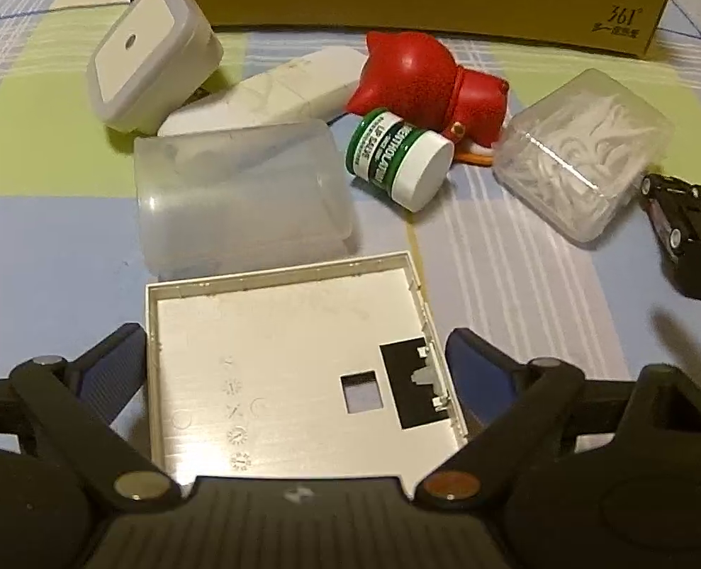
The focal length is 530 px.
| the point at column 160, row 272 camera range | 171 millimeters |
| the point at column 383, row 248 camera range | 197 millimeters |
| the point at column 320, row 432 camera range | 144 millimeters |
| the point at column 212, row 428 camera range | 143 millimeters |
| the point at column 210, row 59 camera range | 199 millimeters |
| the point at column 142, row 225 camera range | 161 millimeters |
